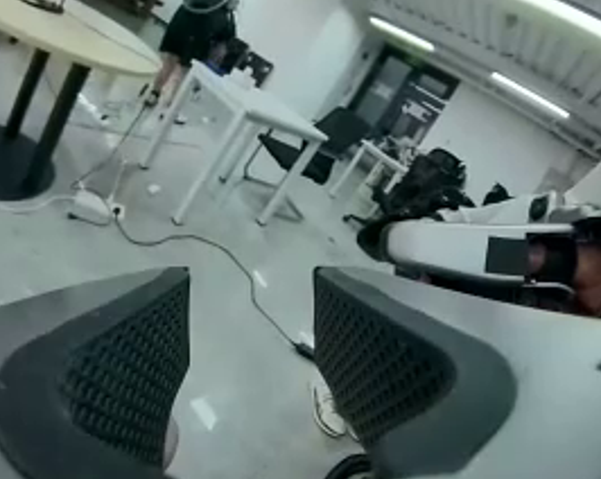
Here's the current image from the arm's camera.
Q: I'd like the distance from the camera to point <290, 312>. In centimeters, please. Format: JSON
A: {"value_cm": 178.0}
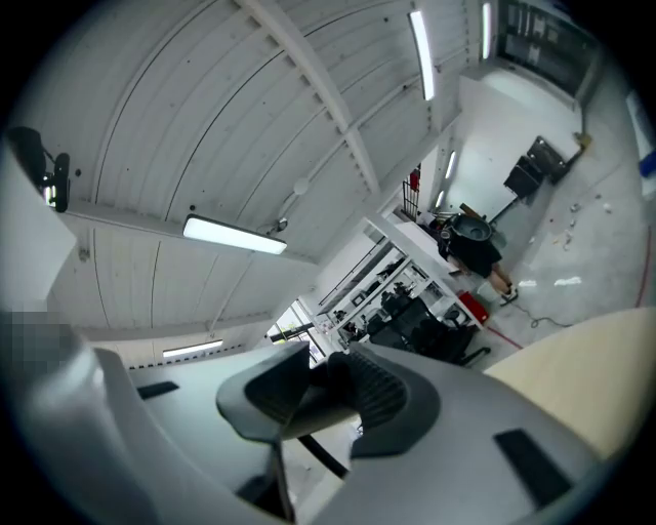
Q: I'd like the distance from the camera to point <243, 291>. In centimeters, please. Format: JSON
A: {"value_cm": 252.8}
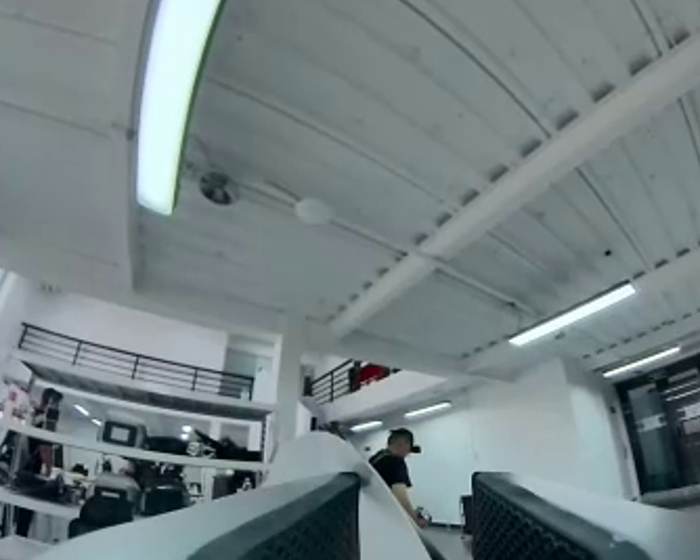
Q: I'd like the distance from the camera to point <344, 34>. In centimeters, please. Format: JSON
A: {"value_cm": 118.4}
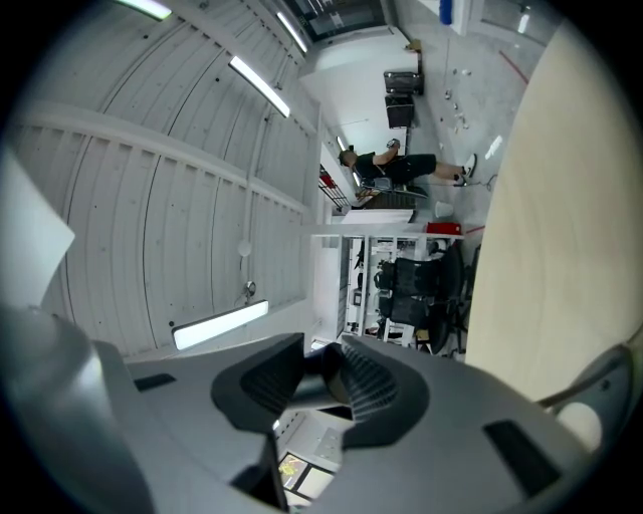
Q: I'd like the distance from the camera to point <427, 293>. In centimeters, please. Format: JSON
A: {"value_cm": 148.1}
